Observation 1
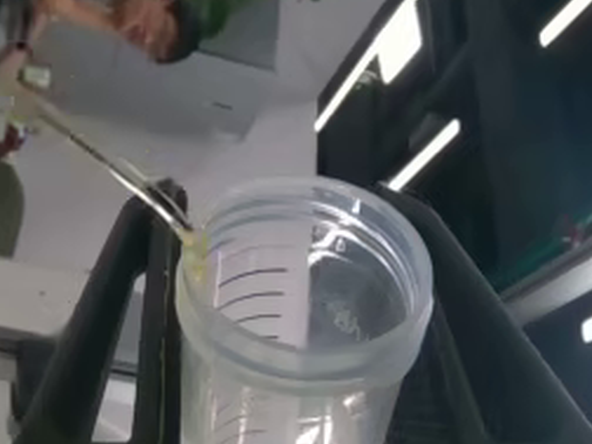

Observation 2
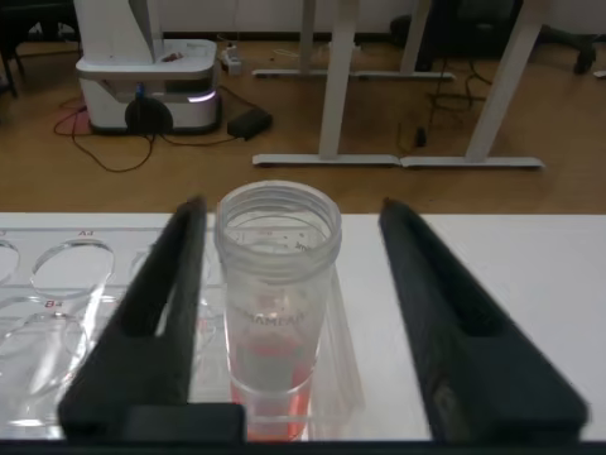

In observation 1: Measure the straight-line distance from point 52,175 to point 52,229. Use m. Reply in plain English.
Roughly 0.29 metres.
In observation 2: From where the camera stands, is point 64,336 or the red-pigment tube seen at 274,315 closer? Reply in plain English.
The red-pigment tube seen at 274,315 is closest.
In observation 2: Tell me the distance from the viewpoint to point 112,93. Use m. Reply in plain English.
Roughly 1.63 metres.
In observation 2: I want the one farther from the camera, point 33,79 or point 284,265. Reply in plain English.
I think point 33,79.
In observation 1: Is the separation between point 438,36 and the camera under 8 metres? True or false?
true
